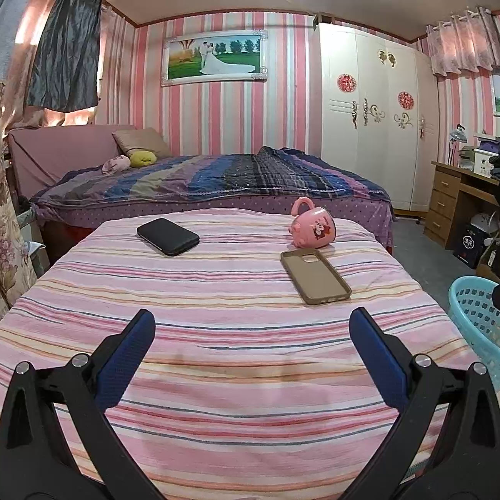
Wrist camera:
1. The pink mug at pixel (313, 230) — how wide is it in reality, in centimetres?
Approximately 8.2 centimetres.
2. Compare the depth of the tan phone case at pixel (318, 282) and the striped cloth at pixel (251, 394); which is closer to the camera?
The closer one is the striped cloth.
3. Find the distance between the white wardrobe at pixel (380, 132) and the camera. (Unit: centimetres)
Somewhere near 206.2 centimetres.
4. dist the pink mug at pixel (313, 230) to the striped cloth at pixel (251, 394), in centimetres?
Close to 31.9 centimetres.
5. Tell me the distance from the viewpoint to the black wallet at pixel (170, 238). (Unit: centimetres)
Roughly 47.3 centimetres.
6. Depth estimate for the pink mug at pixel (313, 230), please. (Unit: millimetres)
It's about 435 millimetres away.
